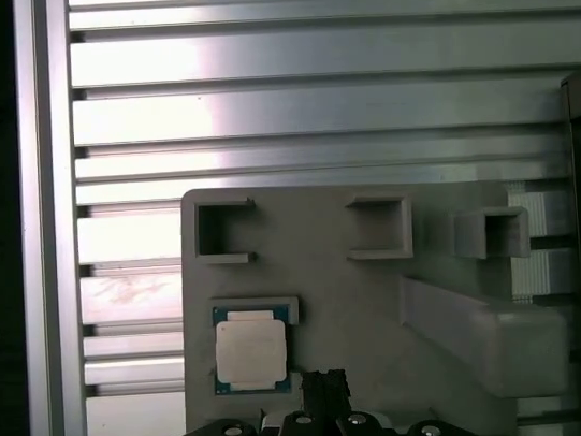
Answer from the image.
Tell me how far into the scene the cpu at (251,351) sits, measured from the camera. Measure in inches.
10.3 inches
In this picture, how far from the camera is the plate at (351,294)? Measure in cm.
27.8 centimeters
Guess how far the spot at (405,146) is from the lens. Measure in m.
0.290 meters
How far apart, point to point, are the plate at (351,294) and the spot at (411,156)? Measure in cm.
10.2 centimeters
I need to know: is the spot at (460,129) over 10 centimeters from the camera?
yep
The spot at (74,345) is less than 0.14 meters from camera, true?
nope
